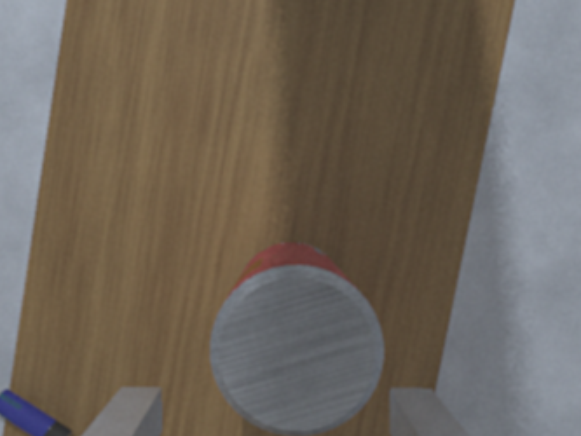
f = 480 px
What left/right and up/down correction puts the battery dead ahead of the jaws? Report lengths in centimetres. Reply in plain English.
Move 15.1 centimeters to the left and 7.6 centimeters down to align with the battery.

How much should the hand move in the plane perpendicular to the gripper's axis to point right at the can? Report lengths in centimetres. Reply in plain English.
About 0.7 centimeters to the right and 0.7 centimeters up.

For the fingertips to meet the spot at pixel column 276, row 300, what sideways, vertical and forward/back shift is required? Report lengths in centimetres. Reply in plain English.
Go 0.0 centimeters to the right, 2.2 centimeters up and 4.1 centimeters forward.

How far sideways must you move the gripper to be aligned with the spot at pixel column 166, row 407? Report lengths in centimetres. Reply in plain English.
About 7.0 centimeters to the left, I think.

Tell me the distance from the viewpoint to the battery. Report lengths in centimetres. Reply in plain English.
It's roughly 29.4 centimeters from the lens.

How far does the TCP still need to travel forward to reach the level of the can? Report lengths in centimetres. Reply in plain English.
Estimated 4.0 centimeters.

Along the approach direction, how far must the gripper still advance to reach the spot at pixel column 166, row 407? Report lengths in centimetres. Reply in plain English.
About 16.2 centimeters, forward only.

